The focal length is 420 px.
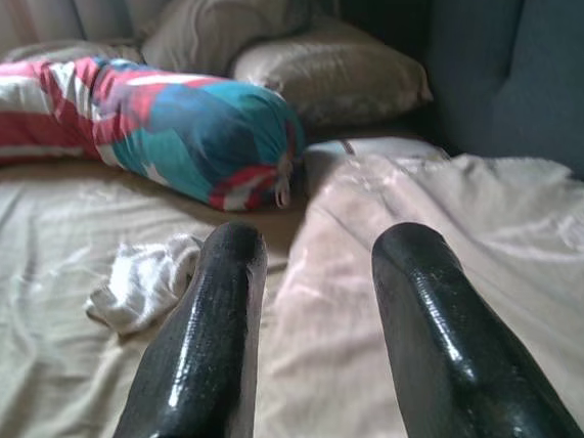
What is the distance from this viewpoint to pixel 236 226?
0.312 ft

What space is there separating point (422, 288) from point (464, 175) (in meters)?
0.49

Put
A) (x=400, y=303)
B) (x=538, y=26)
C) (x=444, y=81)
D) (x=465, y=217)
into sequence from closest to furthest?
(x=400, y=303) → (x=465, y=217) → (x=538, y=26) → (x=444, y=81)

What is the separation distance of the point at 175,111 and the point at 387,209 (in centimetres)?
35.8

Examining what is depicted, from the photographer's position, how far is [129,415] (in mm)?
57

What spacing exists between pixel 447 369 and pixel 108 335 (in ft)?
1.69

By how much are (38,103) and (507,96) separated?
845mm

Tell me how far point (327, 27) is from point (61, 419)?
0.89m

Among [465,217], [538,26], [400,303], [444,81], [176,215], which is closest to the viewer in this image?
[400,303]

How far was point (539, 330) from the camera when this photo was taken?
1.033 ft

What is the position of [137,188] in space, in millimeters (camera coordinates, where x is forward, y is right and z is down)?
(753, -286, -56)

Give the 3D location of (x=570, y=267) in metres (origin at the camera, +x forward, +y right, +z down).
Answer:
(0.366, 0.251, 0.044)

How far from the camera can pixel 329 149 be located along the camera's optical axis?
0.74 metres

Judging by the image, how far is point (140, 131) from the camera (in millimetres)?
666

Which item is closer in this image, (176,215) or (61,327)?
(61,327)

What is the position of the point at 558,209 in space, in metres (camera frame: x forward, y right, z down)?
(0.437, 0.287, -0.010)

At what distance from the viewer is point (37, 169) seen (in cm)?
84.7

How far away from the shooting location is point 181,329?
0.06m

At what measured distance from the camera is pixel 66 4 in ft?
3.53

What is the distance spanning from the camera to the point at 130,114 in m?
0.68

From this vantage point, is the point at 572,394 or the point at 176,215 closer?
the point at 572,394

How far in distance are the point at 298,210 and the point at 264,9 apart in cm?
47.1
